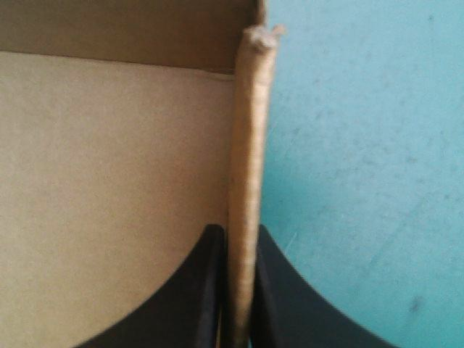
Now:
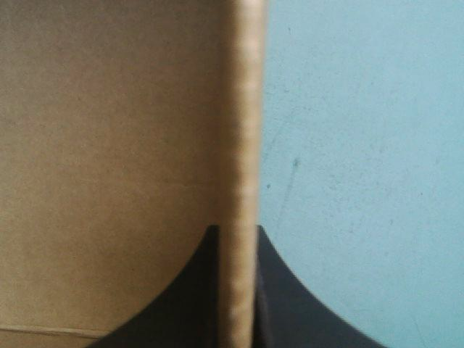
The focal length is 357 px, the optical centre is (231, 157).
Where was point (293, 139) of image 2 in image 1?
[418, 260]
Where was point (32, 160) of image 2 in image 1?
out of view
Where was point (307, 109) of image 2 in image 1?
[455, 196]
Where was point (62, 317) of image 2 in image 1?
out of view
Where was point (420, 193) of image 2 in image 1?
out of view
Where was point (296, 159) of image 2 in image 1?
[417, 299]
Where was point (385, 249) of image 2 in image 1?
out of view
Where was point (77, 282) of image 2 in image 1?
out of view
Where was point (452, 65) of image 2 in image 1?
out of view
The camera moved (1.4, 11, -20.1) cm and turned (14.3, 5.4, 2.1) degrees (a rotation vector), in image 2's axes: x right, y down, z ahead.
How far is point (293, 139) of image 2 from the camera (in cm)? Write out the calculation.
Same point in image 1: (418, 260)
Lens distortion: small
Corrected for the turn = (418, 260) rotated by (-14.3, -5.4, -2.1) degrees = (400, 351)
Parallax in y = 351 - 139 = 212 px
Pixels from centre = 351 - 157 = 194 px
Depth = (focal length · move down - pixels from centre · move ahead) / parallax = (357 · 11 - 194 · (-20.1)) / 212 = (3927 - (-3899.4)) / 212 = 7826.4 / 212 = 36.9 cm
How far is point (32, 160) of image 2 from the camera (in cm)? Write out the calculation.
Same point in image 1: out of view, so can't triangulate
Depth ≈ 15.1 cm
